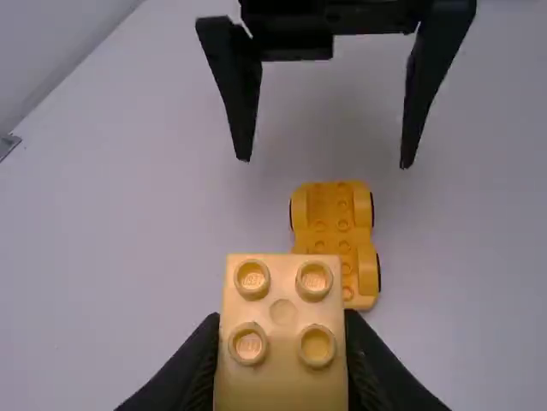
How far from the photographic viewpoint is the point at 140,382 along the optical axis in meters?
0.221

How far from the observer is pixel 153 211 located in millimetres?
299

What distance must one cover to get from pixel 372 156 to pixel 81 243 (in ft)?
0.872

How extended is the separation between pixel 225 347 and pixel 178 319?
0.572 feet

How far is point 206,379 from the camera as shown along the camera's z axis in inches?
2.80

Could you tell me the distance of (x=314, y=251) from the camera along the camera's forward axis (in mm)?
222

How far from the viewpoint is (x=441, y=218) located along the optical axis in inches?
9.58

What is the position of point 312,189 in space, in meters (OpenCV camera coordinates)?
(0.029, -0.012, 0.246)

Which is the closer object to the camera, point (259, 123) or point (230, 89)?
point (230, 89)

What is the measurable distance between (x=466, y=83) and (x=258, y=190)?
8.77 inches

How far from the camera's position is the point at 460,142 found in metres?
0.277

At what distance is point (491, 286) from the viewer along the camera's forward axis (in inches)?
8.30

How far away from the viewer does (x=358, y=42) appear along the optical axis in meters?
0.377

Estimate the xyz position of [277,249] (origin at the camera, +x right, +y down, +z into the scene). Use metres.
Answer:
(0.003, 0.034, 0.255)

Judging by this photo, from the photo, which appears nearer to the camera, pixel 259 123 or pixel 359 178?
pixel 359 178

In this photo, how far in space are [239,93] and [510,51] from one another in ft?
0.992

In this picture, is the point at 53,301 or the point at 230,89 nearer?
the point at 230,89
